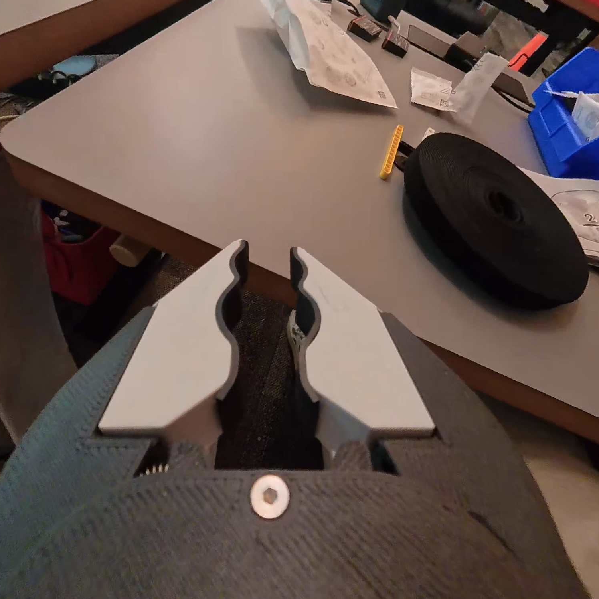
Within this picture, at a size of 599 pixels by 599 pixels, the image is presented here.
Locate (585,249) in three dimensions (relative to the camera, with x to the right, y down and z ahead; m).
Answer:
(0.291, -0.055, 0.352)

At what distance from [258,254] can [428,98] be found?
0.377 meters

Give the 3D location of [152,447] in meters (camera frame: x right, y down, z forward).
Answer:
(-0.028, 0.027, 0.061)

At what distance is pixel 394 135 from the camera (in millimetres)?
349

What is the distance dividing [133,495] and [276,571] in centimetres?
2.4

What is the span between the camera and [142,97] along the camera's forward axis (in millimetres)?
246

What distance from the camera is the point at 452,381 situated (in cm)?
7.8

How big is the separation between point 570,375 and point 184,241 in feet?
0.998

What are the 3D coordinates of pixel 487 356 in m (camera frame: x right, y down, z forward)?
(0.132, 0.039, 0.245)

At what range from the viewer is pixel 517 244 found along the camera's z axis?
0.912ft

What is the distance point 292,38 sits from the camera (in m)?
0.325

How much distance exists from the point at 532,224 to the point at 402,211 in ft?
0.390

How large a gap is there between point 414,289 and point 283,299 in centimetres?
10.2

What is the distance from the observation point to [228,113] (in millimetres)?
277

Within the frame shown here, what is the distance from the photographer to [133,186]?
0.202 meters

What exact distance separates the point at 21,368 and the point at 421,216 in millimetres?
476

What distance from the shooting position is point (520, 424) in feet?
1.003

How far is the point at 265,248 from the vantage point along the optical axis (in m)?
0.219
